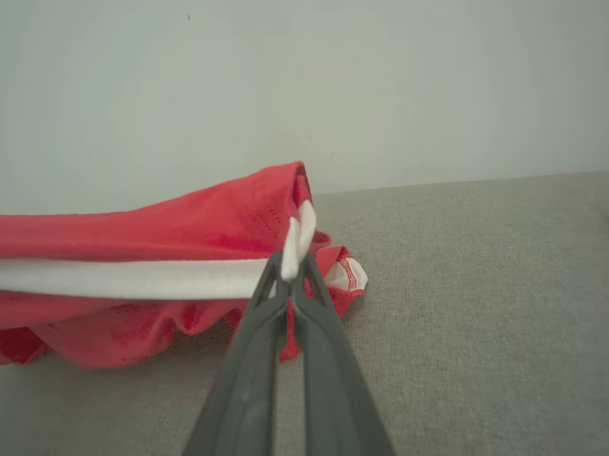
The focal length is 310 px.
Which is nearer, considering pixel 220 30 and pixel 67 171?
pixel 220 30

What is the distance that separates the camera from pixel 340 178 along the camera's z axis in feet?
1.869

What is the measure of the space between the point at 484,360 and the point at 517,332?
0.030 m

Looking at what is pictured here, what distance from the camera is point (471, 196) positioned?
1.082 feet

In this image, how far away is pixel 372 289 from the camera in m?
0.226

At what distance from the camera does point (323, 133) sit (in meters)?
0.541

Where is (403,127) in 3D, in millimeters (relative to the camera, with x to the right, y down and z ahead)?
(158, -159, 507)

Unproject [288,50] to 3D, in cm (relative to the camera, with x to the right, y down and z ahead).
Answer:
(-2.4, -27.0, 49.4)

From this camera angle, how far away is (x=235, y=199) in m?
0.140

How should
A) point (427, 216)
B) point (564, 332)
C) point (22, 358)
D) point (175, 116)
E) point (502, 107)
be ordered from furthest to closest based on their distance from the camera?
point (175, 116), point (502, 107), point (427, 216), point (22, 358), point (564, 332)

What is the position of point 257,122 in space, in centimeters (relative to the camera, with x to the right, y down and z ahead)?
(-8.1, -18.3, 55.7)

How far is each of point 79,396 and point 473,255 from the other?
0.978ft

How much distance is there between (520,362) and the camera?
6.29 inches

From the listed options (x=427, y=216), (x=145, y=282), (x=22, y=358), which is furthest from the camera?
(x=427, y=216)

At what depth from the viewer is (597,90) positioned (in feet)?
1.389

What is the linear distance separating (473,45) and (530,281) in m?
0.375

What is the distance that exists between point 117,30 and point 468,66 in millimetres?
564

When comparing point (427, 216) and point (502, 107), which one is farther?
point (502, 107)

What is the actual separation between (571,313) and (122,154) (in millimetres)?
741

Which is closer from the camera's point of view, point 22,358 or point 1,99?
point 22,358

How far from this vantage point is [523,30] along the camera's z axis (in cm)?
41.5

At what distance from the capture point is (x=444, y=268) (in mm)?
232

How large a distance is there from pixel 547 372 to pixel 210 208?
18.8 centimetres
